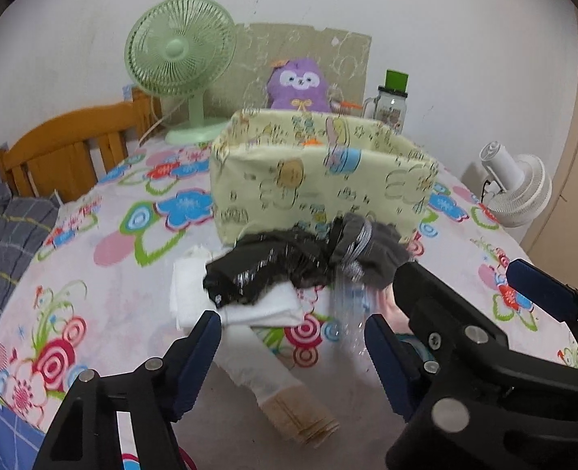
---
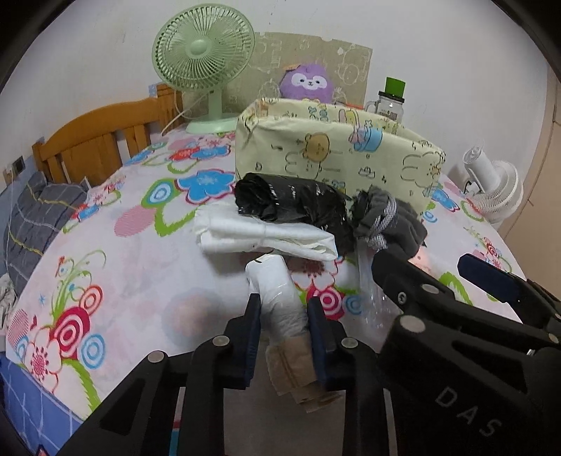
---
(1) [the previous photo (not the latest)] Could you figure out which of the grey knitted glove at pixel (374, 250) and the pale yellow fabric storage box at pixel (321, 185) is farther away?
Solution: the pale yellow fabric storage box
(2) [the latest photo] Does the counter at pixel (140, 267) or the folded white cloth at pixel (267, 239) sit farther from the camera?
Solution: the counter
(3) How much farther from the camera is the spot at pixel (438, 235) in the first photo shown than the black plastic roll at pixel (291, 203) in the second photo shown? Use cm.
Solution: 14.6 centimetres
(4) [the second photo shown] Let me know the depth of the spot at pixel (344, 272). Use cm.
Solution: 17.0 centimetres
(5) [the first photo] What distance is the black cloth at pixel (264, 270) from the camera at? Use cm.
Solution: 15.2 centimetres
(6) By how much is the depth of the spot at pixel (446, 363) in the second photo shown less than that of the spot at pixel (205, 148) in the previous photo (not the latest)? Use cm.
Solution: 42.4 centimetres
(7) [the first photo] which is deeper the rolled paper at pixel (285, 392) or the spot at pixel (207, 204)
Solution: the spot at pixel (207, 204)
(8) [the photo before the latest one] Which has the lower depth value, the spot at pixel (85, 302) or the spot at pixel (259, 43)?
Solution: the spot at pixel (85, 302)
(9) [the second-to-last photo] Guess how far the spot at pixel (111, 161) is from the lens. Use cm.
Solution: 62.2 centimetres
